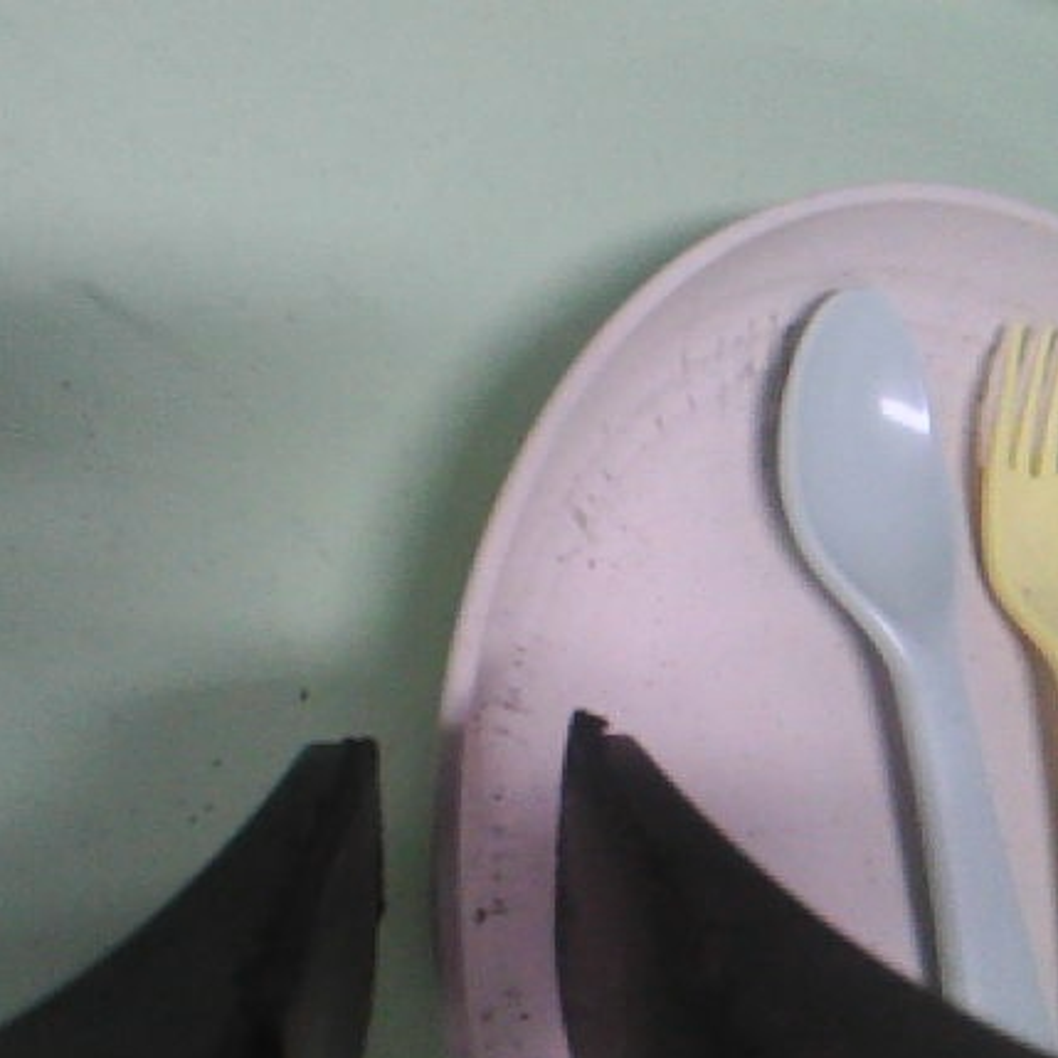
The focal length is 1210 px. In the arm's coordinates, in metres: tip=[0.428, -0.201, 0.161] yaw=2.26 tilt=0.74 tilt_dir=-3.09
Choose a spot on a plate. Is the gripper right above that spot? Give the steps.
Plate: at (642, 593)
Going straight down, the gripper lands at: (409, 879)
Error right in the image ≈ 0.043 m
Error up in the image ≈ 0.037 m
Image right, in the arm's axes = (cos(yaw), sin(yaw)) = (cos(2.26), sin(2.26)) = (-0.636, 0.772)
Image up, in the arm's axes = (-sin(yaw), cos(yaw)) = (-0.772, -0.636)
Move = error right × image right + error up × image up = 0.043 × (-0.636, 0.772) + 0.037 × (-0.772, -0.636) = (-0.056, 0.010) m
Target = tip + move = (0.428, -0.201) + (-0.056, 0.010) = (0.372, -0.191) m
Distance to move = √((-0.056)² + 0.010²) = 0.057 m
Lined up (within 0.02 m)? 0.057 ≥ 0.02, so no
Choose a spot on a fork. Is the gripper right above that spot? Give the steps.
Fork: at (1046, 565)
Going straight down, the gripper lands at: (409, 879)
Error right in the image ≈ 0.122 m
Error up in the image ≈ 0.049 m
Image right, in the arm's axes = (cos(yaw), sin(yaw)) = (cos(2.26), sin(2.26)) = (-0.636, 0.772)
Image up, in the arm's axes = (-sin(yaw), cos(yaw)) = (-0.772, -0.636)
Move = error right × image right + error up × image up = 0.122 × (-0.636, 0.772) + 0.049 × (-0.772, -0.636) = (-0.115, 0.063) m
Target = tip + move = (0.428, -0.201) + (-0.115, 0.063) = (0.313, -0.138) m
Distance to move = √((-0.115)² + 0.063²) = 0.131 m
Lined up (within 0.02 m)? 0.131 ≥ 0.02, so no
